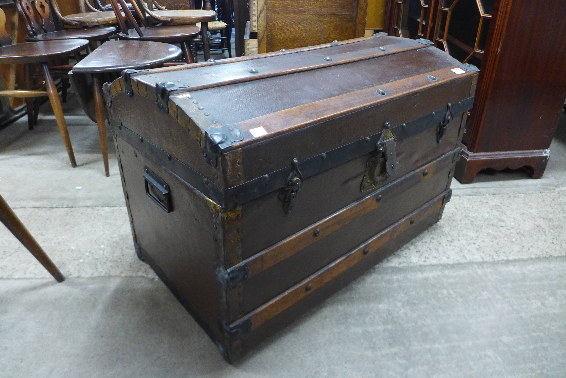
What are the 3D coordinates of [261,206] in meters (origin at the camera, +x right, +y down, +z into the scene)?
(-0.06, 0.05, 1.06)

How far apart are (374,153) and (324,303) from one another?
0.61 metres

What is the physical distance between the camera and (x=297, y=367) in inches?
48.9

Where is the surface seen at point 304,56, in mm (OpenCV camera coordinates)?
(82, -510, 1487)

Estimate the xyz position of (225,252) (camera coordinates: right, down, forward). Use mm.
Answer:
(-156, 172, 1038)

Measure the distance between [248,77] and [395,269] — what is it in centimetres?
103

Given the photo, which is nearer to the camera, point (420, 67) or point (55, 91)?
point (420, 67)

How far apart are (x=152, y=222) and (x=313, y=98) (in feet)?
2.41

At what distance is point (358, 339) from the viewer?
134cm

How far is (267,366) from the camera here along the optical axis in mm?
1240

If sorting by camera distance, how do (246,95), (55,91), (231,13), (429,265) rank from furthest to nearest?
1. (231,13)
2. (55,91)
3. (429,265)
4. (246,95)

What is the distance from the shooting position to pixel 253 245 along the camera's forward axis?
1.10 metres

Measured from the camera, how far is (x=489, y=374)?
1.23 metres

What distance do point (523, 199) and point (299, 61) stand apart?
1.61 meters

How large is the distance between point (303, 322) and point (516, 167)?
177cm

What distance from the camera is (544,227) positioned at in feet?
6.41

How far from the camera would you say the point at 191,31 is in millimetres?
2711

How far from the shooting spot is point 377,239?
1.55m

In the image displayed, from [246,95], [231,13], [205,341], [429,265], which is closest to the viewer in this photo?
[246,95]

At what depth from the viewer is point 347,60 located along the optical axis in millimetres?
1459

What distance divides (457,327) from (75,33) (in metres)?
3.15

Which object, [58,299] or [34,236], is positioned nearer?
[58,299]

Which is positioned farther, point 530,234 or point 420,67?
point 530,234
